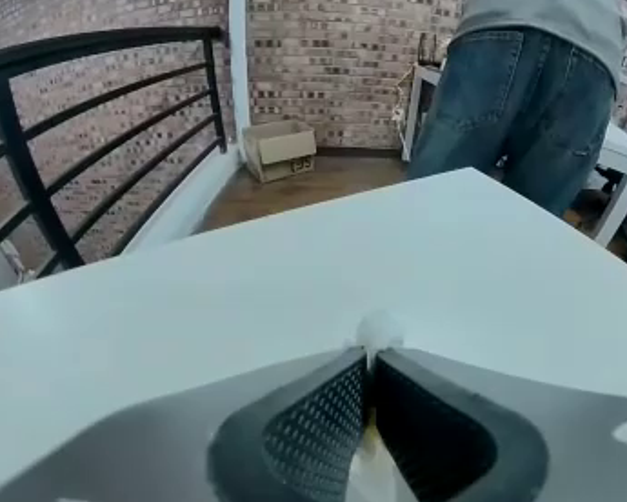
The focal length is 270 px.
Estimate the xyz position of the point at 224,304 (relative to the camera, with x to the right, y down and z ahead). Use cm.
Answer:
(-4.8, 2.9, 14.8)

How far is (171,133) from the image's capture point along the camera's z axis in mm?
2109

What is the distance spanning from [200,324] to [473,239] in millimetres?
181

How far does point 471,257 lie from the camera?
0.162 m

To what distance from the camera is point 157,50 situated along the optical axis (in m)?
1.666

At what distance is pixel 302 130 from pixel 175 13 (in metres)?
1.284

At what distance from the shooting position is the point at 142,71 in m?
1.774

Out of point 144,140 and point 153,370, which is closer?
point 153,370

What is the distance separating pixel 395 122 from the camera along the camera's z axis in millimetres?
1917

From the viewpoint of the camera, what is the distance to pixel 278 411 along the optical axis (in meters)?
0.077

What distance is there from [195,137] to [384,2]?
1740 millimetres

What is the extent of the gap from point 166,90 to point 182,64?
250 millimetres

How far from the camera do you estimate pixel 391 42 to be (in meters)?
1.531

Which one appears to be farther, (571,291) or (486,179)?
(486,179)

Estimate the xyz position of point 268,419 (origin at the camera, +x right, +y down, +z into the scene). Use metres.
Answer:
(-0.014, 0.049, 0.076)

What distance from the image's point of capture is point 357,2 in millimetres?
1385

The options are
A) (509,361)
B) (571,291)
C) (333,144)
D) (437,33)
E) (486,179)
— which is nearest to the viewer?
(509,361)

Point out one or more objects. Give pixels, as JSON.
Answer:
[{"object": "small white paper tissue", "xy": [377, 337]}]
